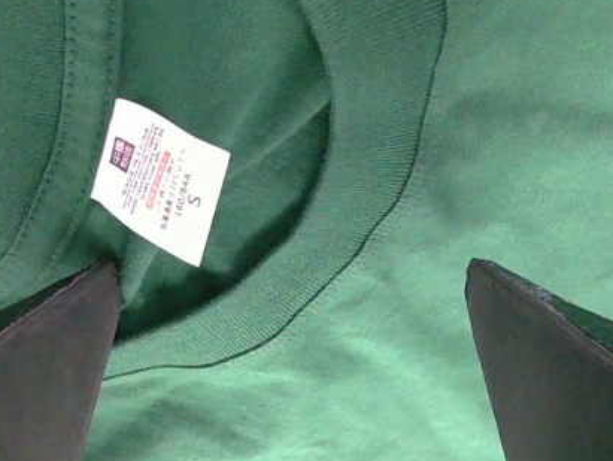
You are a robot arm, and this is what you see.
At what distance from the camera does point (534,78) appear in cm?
Estimated at 13.6cm.
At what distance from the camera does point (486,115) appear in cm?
Estimated at 14.0cm.
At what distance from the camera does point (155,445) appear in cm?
Estimated at 19.2cm.
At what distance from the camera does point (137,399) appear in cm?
Estimated at 18.2cm.
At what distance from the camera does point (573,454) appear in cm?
Estimated at 9.4cm.
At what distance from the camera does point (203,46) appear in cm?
Estimated at 11.7cm.
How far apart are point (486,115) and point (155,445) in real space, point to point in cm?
Estimated: 14.4cm.
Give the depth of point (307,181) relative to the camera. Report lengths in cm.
It's about 14.3cm away.
